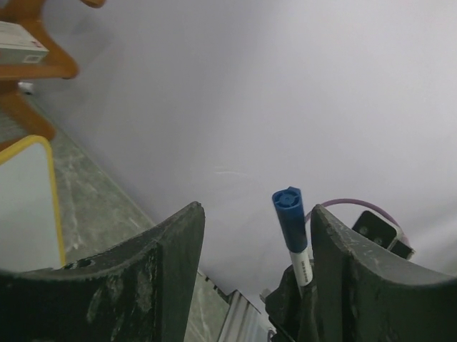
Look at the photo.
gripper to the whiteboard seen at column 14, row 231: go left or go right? Left
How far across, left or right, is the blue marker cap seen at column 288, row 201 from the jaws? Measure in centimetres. 1.4 centimetres to the right
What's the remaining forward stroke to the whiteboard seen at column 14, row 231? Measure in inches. 1.4 inches
